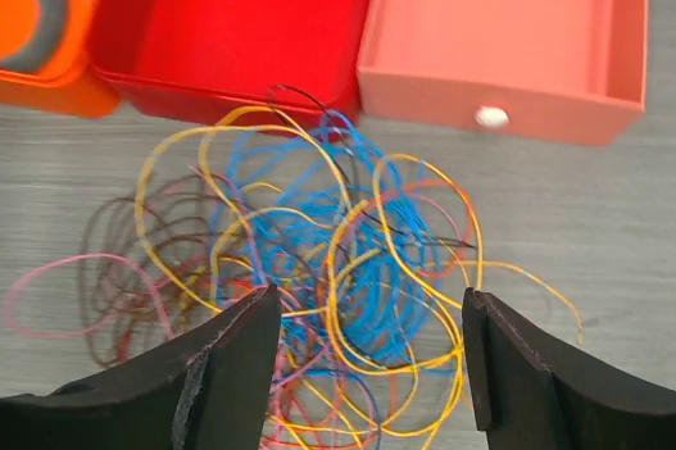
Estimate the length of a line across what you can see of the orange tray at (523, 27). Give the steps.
True span ≈ 18.6 cm
Opposite edges: (364, 32), (645, 42)
Span in the image = √((645 - 364)² + (42 - 32)²) = 281 px
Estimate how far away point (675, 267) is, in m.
0.36
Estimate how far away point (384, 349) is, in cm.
34.3
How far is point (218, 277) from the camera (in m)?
0.36
